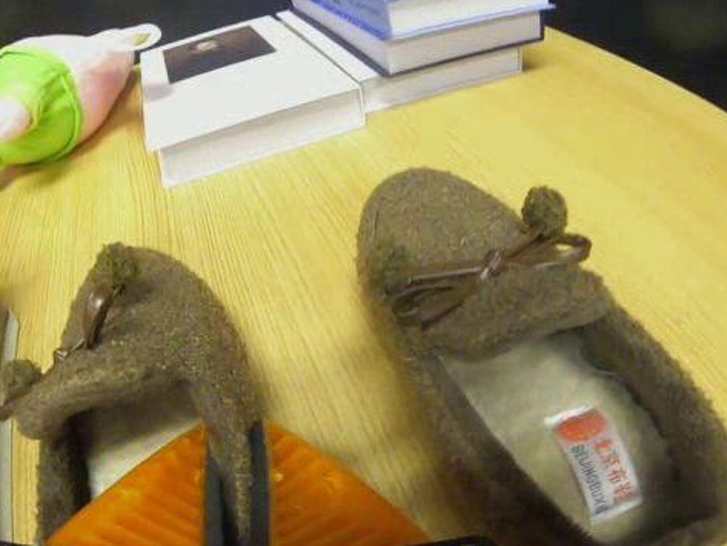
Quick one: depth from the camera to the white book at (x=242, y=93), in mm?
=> 358
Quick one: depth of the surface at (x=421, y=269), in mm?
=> 162
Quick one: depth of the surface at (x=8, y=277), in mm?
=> 282
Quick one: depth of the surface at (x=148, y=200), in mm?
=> 325
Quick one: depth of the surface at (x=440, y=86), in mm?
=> 375
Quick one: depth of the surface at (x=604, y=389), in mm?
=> 144
